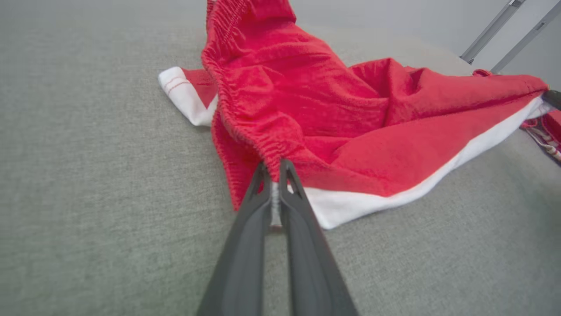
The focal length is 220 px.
Compute the norm of the vector from pixel (129,237) to pixel (204,236). Measure in mm. Just the number.

35

Pixel (186,86) — depth (mm)? Just the number.

152

Quick one: depth of pixel (286,169) (mm)? Just the number.

93

Pixel (52,170) is how far from the camera (mm)? Just the number.

110

How far is pixel (116,244) from pixel (52,170) (mm)? Just the number.

59

Not the pixel distance, the real one: how far is pixel (286,169) from pixel (186,86) (mm)? Just the number.

106

Give me the range from the camera to pixel (58,205). Measure in mm. Just the number.

101

I'd like the distance from the camera to pixel (204,236). Measure in mm. Just the number.

110

